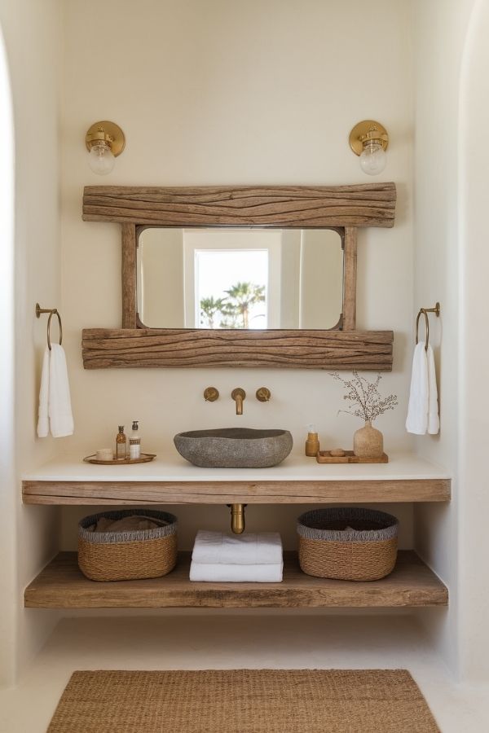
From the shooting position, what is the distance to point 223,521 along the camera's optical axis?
2912 millimetres

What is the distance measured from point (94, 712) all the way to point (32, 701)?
0.74ft

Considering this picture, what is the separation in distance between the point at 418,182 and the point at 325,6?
0.87 m

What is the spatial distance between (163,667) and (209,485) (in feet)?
2.31

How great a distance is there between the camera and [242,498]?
2.39 meters

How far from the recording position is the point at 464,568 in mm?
2338

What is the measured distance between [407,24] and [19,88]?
66.0 inches

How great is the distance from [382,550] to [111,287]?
1.57 meters

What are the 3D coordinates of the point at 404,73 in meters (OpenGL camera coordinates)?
(0.70, 1.27, -2.88)

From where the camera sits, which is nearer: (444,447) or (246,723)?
(246,723)

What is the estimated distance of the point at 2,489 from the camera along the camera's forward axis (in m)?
2.29

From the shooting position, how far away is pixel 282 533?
292cm

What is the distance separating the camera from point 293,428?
292 cm

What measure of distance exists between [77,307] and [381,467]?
4.78 ft

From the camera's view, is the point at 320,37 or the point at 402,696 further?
the point at 320,37

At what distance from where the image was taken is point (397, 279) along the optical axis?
291 centimetres

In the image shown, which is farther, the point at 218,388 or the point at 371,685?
the point at 218,388

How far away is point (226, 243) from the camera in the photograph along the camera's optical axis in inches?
113

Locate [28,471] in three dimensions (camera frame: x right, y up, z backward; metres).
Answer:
(-0.79, -0.38, -2.43)

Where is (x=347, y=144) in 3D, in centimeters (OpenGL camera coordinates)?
(45, 97, -288)

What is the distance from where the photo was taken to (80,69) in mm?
2877
